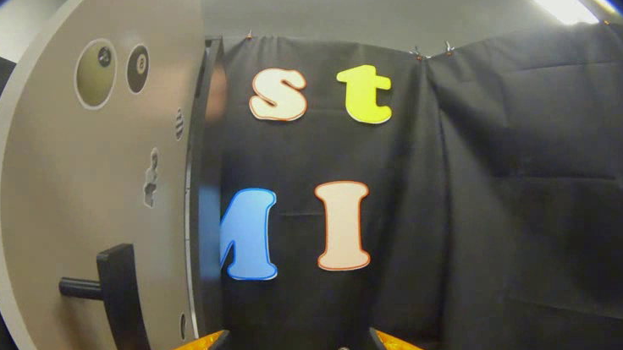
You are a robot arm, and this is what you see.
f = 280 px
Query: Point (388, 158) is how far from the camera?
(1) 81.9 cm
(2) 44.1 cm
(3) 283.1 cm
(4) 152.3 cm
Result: 1
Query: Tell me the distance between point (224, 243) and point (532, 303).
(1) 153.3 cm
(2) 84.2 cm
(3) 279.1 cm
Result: 2
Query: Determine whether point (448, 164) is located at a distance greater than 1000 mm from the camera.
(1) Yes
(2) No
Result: 2
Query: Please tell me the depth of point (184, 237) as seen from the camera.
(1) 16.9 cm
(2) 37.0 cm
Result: 2
